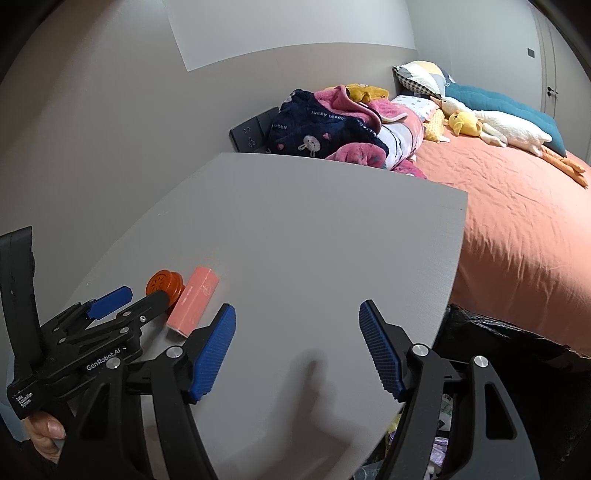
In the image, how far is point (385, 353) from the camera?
80 millimetres

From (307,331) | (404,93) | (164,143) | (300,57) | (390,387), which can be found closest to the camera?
(390,387)

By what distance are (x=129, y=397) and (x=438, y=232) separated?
9.98 inches

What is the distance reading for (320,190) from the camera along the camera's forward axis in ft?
0.903

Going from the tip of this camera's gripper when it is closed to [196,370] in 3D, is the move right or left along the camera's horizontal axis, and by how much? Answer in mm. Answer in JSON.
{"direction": "left", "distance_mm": 38}

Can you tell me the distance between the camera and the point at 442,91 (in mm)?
1060

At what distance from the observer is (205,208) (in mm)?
320

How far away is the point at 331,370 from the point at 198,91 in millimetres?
539

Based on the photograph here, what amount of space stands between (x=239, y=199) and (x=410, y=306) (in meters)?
0.253

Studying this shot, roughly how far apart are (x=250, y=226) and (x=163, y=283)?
0.120 m

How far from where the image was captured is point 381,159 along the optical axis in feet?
1.308

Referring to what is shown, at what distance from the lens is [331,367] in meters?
0.139

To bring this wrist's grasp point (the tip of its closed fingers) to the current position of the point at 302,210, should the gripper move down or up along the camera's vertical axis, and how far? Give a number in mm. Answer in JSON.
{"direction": "up", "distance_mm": 79}

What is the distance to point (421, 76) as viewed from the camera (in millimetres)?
1051

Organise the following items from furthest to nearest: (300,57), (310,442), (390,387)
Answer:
(300,57) > (310,442) > (390,387)

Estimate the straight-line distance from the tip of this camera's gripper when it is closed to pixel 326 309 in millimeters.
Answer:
47

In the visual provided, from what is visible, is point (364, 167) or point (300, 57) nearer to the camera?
point (364, 167)

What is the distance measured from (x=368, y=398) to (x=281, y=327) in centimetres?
8.4

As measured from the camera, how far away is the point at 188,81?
0.340 metres

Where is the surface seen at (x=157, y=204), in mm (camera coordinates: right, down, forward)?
(-286, -91, 395)

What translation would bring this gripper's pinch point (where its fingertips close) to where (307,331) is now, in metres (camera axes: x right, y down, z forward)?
(0.007, 0.026, 0.032)

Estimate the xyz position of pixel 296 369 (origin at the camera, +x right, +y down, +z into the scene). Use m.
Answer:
(0.000, 0.085, 0.143)

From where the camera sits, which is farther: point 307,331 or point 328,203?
point 328,203

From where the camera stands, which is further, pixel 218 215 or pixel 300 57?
pixel 300 57

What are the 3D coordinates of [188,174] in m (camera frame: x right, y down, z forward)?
(-0.240, -0.162, 0.441)

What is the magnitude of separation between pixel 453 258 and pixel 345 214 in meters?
0.120

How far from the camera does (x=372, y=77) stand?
35.76 inches
